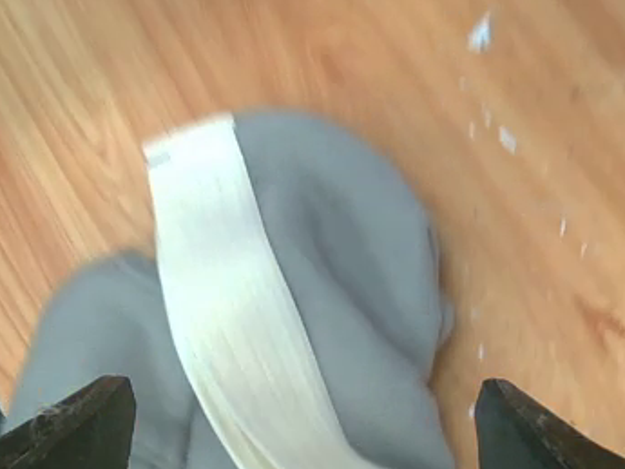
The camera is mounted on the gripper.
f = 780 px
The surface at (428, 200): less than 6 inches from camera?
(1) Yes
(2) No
(2)
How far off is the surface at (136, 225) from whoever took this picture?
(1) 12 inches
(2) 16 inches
(1)
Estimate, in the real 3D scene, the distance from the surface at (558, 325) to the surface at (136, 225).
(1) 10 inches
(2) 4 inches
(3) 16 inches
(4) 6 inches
(4)
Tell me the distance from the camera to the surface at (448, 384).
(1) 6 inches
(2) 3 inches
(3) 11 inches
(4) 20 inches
(3)
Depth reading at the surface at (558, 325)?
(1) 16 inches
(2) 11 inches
(2)
